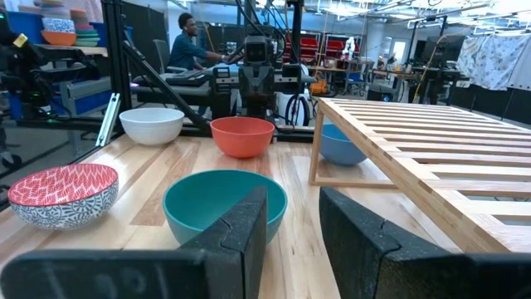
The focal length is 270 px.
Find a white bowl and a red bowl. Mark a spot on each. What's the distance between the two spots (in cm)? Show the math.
White bowl: pixel (152, 124), depth ≈ 61.5 cm
Red bowl: pixel (251, 142), depth ≈ 59.2 cm
Difference across the image ≈ 23.4 cm
Depth difference = 61.5 − 59.2 = 2.3 cm
Distance = √(difference across the image² + depth difference²) = √(23.4² + 2.3²) = 23.5 cm
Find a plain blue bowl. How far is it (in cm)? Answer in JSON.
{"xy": [205, 193], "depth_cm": 37.7}
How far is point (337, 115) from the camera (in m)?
0.363
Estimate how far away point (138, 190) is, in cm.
46.5
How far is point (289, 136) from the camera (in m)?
0.774
